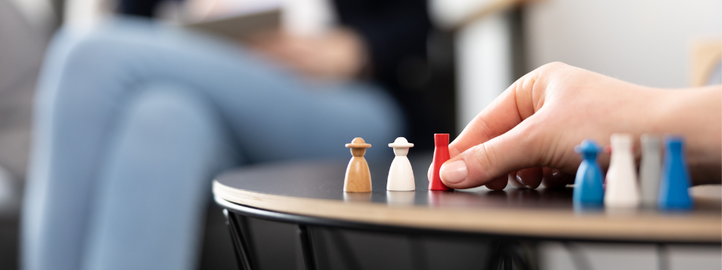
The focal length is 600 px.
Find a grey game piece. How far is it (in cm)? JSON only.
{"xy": [650, 168], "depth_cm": 40.9}
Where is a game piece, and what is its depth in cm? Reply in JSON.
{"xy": [674, 177], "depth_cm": 38.3}
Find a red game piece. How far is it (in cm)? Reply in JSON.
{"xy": [439, 161], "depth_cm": 53.6}
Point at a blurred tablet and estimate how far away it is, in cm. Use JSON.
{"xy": [239, 24], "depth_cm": 157.4}
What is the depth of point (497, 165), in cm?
49.1
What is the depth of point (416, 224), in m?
0.380
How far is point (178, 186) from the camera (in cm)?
91.5
